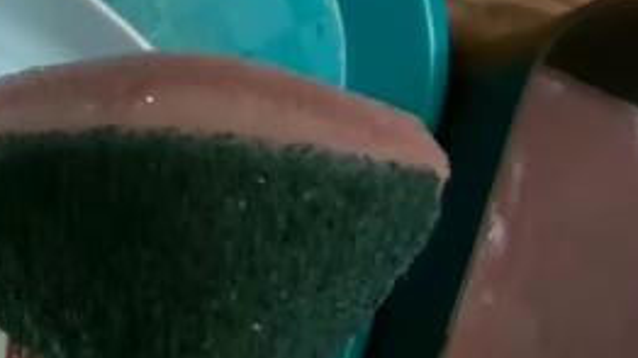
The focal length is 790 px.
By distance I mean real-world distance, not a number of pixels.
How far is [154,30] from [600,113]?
0.109m

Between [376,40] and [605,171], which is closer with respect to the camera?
[376,40]

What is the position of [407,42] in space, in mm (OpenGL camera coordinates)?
(17, 27, -163)

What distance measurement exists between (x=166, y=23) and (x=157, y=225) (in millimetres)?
93

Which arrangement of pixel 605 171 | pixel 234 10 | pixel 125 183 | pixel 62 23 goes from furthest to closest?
pixel 605 171 > pixel 234 10 > pixel 62 23 > pixel 125 183

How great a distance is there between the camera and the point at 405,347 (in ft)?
0.492

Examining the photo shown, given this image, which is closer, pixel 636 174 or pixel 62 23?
pixel 62 23

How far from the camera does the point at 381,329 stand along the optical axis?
0.158 m

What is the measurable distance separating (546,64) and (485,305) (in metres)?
0.057

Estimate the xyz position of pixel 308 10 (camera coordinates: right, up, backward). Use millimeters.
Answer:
(-3, 35, -166)

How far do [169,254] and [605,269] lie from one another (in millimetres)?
160

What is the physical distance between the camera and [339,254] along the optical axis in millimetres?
75

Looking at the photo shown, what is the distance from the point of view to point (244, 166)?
6.9 centimetres

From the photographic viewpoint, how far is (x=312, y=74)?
167mm

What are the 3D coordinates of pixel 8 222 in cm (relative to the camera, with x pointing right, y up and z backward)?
(-2.9, -0.4, -7.0)

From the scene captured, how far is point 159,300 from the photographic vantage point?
6.8cm

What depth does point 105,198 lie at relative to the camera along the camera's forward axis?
6.8 centimetres

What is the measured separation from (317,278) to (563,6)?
146 millimetres

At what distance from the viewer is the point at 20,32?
13.4cm

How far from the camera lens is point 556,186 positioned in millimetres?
198

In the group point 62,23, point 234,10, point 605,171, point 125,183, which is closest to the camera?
point 125,183

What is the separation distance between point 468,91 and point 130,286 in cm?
10.5

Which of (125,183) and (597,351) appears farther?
(597,351)
